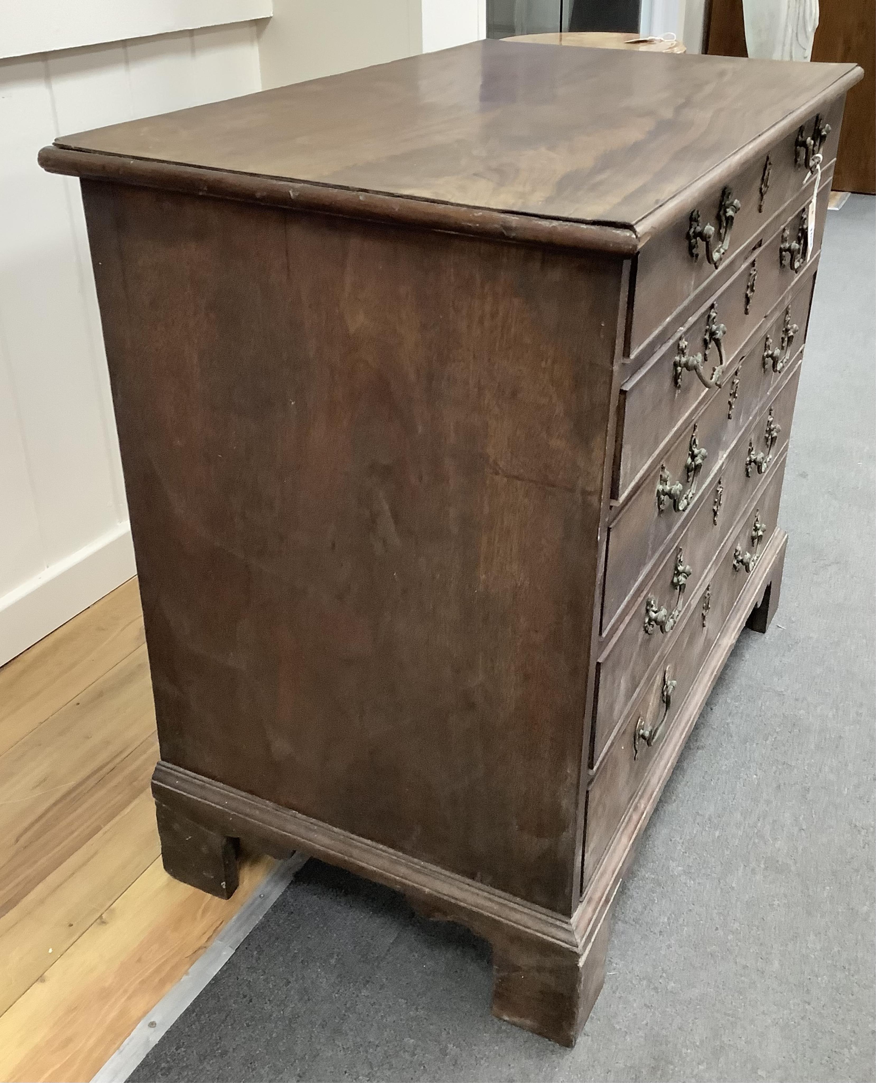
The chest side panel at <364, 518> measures 1.6 feet across.
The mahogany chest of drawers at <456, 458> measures 2.8 feet across.
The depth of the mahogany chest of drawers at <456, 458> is 5.0 feet.
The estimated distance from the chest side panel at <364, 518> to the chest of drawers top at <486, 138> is 1.3 feet.
